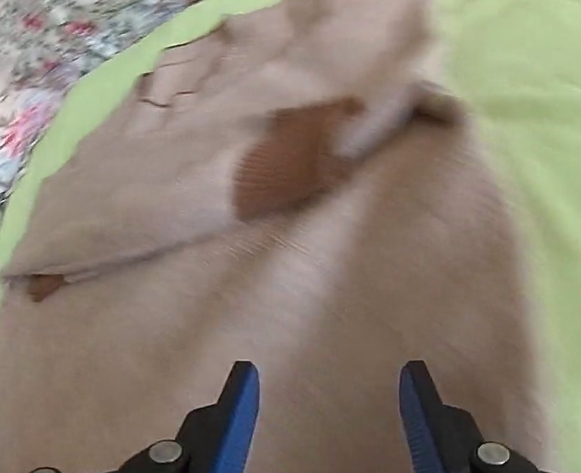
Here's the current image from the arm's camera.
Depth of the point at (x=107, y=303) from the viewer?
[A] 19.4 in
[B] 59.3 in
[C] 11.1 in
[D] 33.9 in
[C]
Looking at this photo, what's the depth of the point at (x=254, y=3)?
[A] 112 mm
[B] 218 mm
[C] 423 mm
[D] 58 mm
[C]
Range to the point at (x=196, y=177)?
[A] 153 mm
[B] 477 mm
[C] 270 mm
[C]
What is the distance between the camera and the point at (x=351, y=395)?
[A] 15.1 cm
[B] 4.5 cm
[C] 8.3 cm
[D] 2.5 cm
[A]
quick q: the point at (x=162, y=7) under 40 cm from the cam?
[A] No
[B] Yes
[A]
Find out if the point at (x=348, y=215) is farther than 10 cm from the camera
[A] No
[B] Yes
[B]
